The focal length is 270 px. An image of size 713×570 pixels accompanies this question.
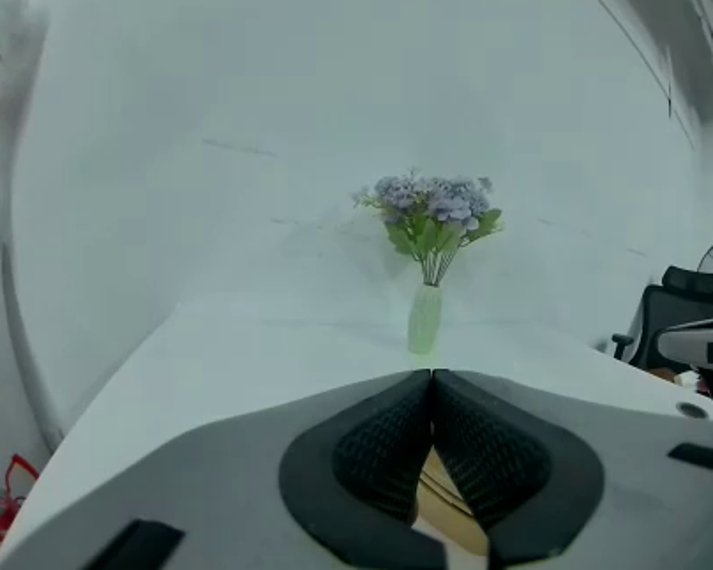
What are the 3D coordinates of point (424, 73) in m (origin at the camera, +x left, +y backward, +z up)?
(-0.123, -0.452, 0.453)

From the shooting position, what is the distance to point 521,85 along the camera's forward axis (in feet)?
1.641

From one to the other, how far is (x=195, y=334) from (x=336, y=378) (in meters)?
0.243

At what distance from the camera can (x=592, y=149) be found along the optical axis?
0.615m

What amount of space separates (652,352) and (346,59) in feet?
5.970

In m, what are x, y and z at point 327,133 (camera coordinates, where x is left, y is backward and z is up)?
(0.065, -0.456, 0.277)

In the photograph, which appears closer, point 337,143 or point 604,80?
point 337,143

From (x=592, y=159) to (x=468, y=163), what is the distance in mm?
583

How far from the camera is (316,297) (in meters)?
0.539

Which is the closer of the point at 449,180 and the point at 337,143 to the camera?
the point at 449,180

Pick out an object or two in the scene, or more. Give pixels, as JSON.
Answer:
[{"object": "container", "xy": [454, 514]}]

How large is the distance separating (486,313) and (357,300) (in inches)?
13.96

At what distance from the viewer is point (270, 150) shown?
1.465ft

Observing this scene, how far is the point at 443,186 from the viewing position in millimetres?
387

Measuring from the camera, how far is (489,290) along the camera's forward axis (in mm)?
640

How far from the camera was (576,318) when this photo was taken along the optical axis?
79.4 cm

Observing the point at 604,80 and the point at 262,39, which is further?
the point at 604,80

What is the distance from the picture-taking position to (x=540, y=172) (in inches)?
23.02
